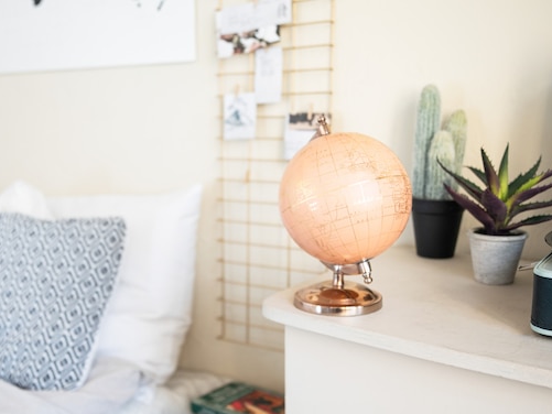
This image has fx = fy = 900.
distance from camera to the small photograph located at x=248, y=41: 169 centimetres
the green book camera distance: 165 centimetres
